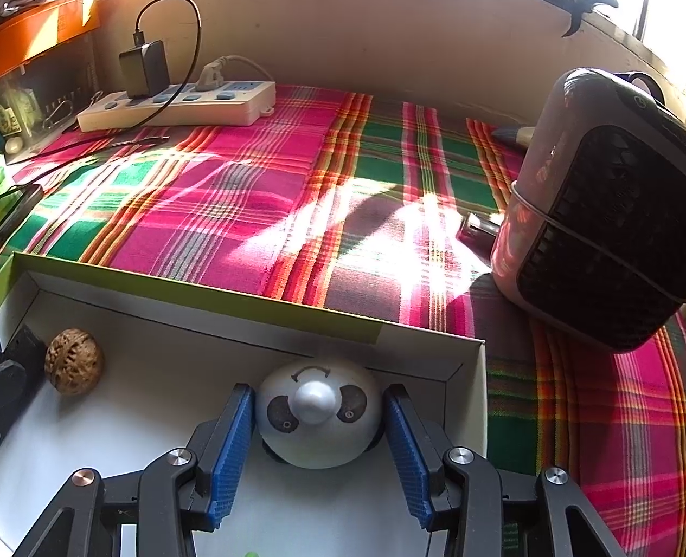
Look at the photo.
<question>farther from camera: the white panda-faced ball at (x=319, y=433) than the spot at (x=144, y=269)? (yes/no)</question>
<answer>No</answer>
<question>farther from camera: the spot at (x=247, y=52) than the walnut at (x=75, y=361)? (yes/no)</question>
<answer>Yes</answer>
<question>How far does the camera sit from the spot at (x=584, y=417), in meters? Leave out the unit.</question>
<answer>0.128</answer>
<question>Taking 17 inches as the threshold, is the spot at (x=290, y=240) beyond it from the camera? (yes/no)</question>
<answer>No</answer>
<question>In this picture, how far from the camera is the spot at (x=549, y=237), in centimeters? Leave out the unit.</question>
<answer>12.5</answer>
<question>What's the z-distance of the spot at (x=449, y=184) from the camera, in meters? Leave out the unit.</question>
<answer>0.244</answer>
